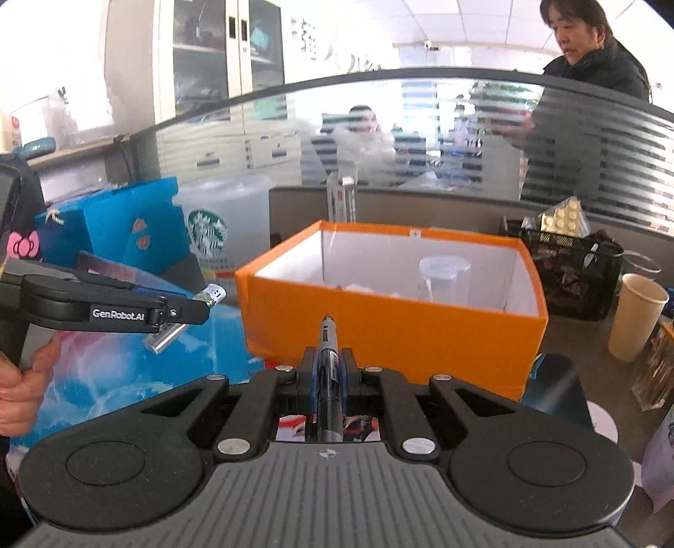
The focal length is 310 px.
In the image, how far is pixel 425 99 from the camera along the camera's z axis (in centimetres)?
43.8

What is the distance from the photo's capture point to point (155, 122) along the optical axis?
0.80 meters

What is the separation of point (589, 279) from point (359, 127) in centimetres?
45.3

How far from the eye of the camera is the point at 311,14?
193.2 cm

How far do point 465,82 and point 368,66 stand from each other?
350.1 centimetres

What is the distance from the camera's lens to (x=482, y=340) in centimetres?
21.3

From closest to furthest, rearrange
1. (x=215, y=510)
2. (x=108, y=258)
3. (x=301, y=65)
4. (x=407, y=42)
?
1. (x=215, y=510)
2. (x=108, y=258)
3. (x=301, y=65)
4. (x=407, y=42)

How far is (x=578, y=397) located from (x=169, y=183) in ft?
2.55

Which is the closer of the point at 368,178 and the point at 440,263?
the point at 440,263

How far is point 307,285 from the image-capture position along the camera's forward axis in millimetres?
266

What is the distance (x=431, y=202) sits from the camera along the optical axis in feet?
1.65

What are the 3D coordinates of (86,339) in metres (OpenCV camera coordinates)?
(-0.368, 0.092, 0.378)

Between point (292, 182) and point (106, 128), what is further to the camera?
point (106, 128)

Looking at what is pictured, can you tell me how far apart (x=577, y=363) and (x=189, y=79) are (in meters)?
1.27

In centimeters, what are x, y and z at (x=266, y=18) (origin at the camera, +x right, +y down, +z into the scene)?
(-27.5, -122.9, 108.4)

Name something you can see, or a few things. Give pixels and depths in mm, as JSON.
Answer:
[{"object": "pen", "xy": [327, 371], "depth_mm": 110}]

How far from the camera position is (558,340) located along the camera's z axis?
313 mm

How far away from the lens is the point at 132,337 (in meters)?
0.38
